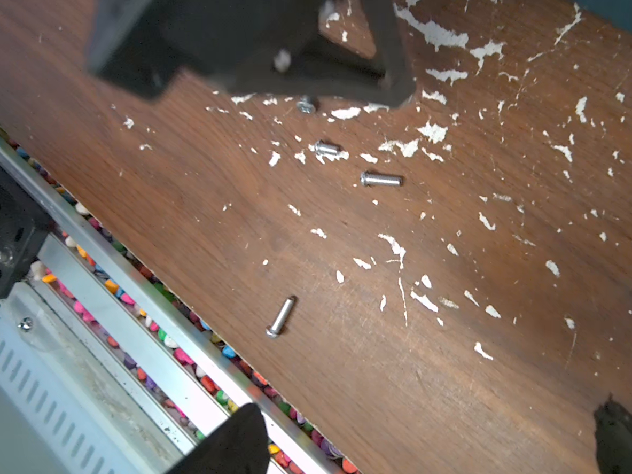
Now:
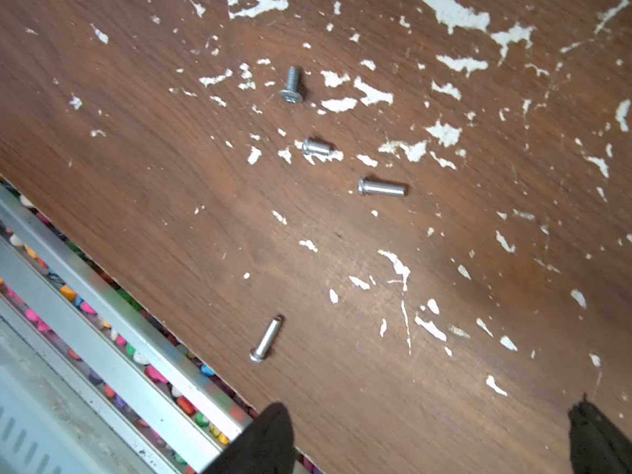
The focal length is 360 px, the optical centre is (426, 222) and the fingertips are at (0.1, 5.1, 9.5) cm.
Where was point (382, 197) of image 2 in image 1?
[381, 188]
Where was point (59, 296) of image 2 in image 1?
[103, 290]
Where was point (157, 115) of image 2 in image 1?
[195, 130]
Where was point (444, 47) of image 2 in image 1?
[432, 63]
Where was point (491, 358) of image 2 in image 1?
[478, 326]
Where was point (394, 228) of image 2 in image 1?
[392, 214]
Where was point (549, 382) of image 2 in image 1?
[530, 346]
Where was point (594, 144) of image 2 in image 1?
[559, 134]
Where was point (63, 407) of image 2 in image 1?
[100, 388]
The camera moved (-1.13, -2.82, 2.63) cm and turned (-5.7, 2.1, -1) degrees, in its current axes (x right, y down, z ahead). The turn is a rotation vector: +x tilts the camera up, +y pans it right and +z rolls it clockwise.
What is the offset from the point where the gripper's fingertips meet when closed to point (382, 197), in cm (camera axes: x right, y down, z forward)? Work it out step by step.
Match in image 1: (381, 188)
Lens distortion: small
Without the rotation = (381, 188) rotated by (5.7, -2.1, 1) degrees = (368, 150)
Parallax in y = 150 − 197 = -47 px
Pixels from centre = 150 − 222 = -72 px
Depth = (focal length × move down − pixels from centre × move ahead) / parallax = (360 × (-2.82) − (-72) × 2.63) / (-47) = (-1015.2 − (-189.36)) / (-47) = -825.84 / (-47) = 17.6 cm
Right of the camera = (x − centre x) × depth / focal length = (382 − 426) × 17.6 / 360 = -2.2 cm
Down from the camera = (y − centre y) × depth / focal length = (197 − 222) × 17.6 / 360 = -1.2 cm
From the fingertips = (right, down, depth) − fingertips = (-2.2, -1.2, 17.6) − (0.1, 5.1, 9.5) = (-2.3, -6.3, 8.1) cm
Between the fingers? no
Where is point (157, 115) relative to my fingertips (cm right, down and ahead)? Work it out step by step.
Match in image 1: (195, 130)
Lens distortion: small
Without the rotation = (195, 130) rotated by (5.7, -2.1, 1) degrees = (170, 83)
Parallax in y = 83 − 115 = -32 px
Pixels from centre = 83 − 222 = -139 px
Depth = (focal length × move down − pixels from centre × move ahead) / parallax = (360 × (-2.82) − (-139) × 2.63) / (-32) = (-1015.2 − (-365.57)) / (-32) = -649.63 / (-32) = 20.3 cm
Right of the camera ≈ -15.2 cm
Down from the camera ≈ -5.6 cm
From the fingertips = (right, down, depth) − fingertips = (-15.2, -5.6, 20.3) − (0.1, 5.1, 9.5) = (-15.3, -10.7, 10.8) cm
Between the fingers? no
